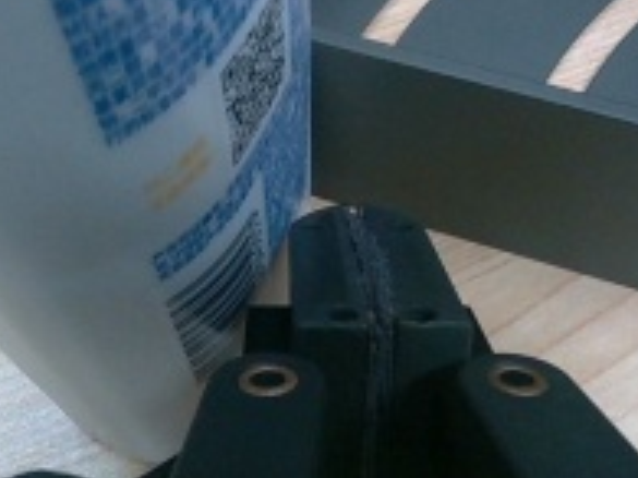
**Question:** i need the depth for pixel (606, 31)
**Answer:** 0.162 m

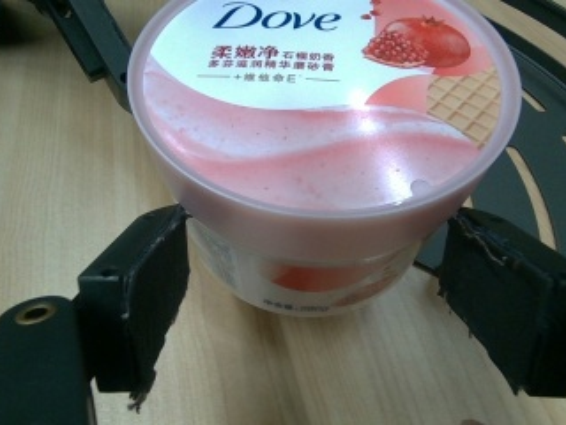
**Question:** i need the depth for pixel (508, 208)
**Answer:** 0.204 m

